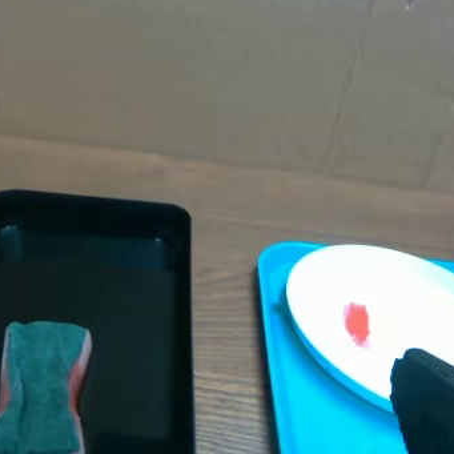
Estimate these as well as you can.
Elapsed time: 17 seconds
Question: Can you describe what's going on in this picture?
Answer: A black tray holding a green and pink cloth or sponge-like item sits on a wood-look surface, next to a bright blue tray with a white plate that has a red mark on it. A plain brownish surface fills the background, and part of something dark shows at the lower right edge.

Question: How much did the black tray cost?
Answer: The photo can't show that.

Question: Depth to the white plate located at <412, 321>, please. Use centimetres. Tell me briefly.
Answer: Its depth is about 36.1 cm.

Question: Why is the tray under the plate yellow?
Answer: The tray under the plate is actually blue, not yellow.

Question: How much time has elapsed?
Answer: 17 seconds.

Question: gripper has to go left to reach the white plate located at <412, 321>? (yes/no)
Answer: No

